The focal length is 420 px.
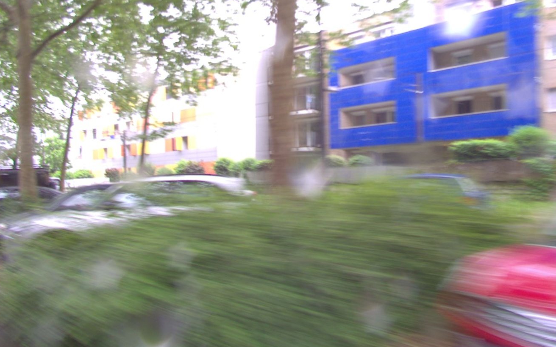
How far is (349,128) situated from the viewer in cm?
2925

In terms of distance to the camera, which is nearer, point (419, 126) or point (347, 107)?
point (419, 126)

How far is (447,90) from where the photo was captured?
24826 millimetres

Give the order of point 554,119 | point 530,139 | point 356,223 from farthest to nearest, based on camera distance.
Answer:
1. point 554,119
2. point 530,139
3. point 356,223

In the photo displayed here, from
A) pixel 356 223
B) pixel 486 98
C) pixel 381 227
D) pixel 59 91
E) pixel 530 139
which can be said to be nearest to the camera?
pixel 381 227

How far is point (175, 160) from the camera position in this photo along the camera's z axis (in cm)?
4514

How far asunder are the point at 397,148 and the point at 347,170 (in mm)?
3991

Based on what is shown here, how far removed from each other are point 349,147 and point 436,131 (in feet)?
19.8

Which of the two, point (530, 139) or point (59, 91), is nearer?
point (530, 139)

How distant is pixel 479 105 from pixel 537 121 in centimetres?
386

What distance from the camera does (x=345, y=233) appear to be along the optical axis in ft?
14.6

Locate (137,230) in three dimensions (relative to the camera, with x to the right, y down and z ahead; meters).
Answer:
(-1.73, 0.68, 5.19)

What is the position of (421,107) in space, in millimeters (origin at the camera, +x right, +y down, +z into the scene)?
(8799, -3904, 25871)

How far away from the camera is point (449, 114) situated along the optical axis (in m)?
26.3

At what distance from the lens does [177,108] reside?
4483 centimetres

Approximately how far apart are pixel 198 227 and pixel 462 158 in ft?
63.1

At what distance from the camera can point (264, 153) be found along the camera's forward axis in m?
34.5

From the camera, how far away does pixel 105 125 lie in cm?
5505

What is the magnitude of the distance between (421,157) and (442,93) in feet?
12.8

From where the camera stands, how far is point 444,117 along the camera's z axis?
24.9 m

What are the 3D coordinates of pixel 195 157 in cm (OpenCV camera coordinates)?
(-827, -156, 4279)

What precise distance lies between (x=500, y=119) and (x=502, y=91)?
7.74 ft

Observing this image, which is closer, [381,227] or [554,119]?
[381,227]
